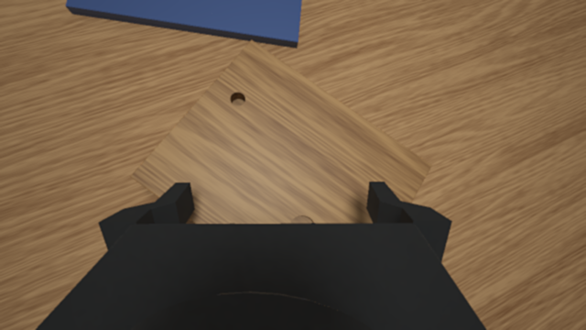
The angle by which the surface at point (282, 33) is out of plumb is 90°.
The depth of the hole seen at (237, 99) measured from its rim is 1.1 centimeters.
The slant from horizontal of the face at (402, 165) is 0°.
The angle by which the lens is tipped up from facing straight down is 15°.
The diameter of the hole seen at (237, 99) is 1.1 centimeters.
